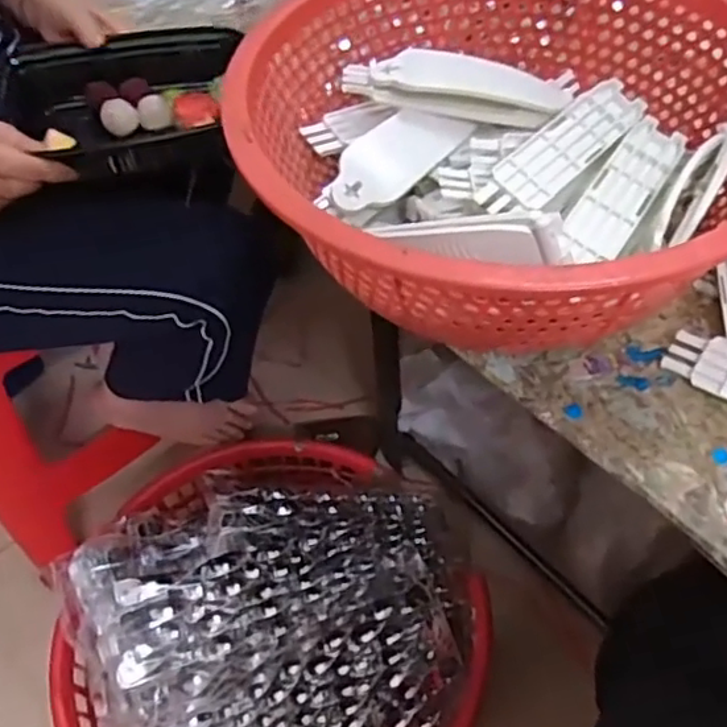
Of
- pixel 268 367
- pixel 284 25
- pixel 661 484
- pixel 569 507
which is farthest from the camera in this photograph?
pixel 268 367

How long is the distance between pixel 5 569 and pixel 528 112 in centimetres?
112.8

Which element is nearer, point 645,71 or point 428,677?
point 645,71

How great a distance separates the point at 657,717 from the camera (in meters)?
0.507

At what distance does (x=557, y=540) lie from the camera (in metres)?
1.033

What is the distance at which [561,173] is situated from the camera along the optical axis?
493 mm

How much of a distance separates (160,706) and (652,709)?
48.6 centimetres

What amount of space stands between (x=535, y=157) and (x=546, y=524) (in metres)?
0.683

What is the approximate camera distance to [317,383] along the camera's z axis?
4.747ft

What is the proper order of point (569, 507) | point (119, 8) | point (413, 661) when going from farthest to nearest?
point (569, 507) → point (119, 8) → point (413, 661)

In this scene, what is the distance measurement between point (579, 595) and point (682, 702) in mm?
490

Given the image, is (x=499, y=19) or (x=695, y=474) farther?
(x=499, y=19)

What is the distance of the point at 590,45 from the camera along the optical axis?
2.107 feet

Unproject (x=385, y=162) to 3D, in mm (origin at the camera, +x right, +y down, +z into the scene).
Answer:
(18, -152, 570)

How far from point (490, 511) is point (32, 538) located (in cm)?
66.8

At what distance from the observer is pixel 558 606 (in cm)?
99.7

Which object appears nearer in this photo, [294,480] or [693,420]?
[693,420]

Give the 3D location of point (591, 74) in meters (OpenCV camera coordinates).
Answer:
(0.201, -0.253, 0.652)

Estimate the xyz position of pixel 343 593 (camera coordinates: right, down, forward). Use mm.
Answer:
(-23, 267, 854)

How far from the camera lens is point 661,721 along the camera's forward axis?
505mm

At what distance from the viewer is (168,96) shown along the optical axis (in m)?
0.716

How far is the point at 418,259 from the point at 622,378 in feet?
0.658

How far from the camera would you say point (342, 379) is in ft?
4.765
